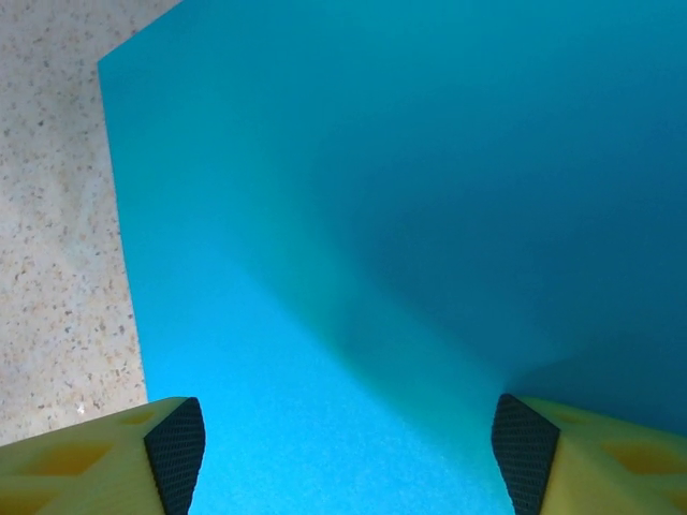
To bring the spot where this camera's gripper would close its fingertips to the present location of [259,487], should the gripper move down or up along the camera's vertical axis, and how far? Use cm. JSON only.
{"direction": "down", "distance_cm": 3.9}

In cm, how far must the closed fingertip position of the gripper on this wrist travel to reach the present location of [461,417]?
2.7

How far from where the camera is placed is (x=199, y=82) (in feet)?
0.443

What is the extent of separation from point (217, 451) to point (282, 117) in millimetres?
114

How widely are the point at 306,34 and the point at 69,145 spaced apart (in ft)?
0.419

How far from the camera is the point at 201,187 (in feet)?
0.454

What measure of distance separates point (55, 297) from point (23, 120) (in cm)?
8.6

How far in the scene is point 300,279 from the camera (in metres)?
0.120

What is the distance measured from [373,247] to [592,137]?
0.053 m

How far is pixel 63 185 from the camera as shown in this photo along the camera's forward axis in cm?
18.4

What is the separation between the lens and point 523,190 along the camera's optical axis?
0.088 metres

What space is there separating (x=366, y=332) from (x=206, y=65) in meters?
0.097

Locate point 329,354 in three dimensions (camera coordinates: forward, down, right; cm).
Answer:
(11.7, 2.6, -0.4)

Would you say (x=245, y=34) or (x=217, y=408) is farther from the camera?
(x=217, y=408)

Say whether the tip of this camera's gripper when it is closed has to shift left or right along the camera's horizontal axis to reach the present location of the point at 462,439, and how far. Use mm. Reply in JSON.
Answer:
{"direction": "right", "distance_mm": 26}

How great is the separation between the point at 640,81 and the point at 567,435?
6.4cm

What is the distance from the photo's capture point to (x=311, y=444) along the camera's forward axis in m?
0.123

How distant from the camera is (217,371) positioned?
0.142 metres

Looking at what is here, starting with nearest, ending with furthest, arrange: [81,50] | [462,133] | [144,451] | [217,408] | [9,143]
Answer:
[144,451]
[462,133]
[217,408]
[81,50]
[9,143]

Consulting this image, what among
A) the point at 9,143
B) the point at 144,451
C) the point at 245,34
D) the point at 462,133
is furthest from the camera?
the point at 9,143

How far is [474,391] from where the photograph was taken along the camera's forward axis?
0.097m

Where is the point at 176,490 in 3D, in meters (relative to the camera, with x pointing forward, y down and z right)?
(0.081, 0.044, -0.033)

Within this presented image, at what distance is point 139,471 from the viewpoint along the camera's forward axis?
67 millimetres

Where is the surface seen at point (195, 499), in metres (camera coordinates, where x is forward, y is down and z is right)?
(0.154, 0.088, -0.055)

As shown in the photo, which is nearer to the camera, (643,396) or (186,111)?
(643,396)

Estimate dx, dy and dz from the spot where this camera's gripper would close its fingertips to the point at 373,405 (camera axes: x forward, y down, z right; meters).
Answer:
(0.018, 0.003, 0.006)

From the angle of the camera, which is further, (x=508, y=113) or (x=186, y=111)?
(x=186, y=111)
